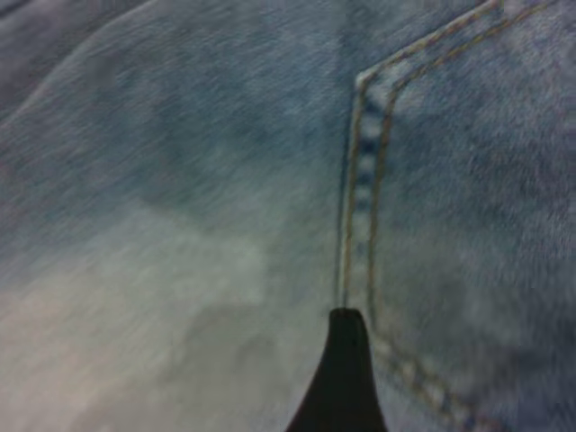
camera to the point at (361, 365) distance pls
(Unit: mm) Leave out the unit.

100

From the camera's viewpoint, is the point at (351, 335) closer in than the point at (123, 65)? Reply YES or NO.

YES

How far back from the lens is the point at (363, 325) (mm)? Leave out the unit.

117

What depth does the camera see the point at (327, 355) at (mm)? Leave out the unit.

104

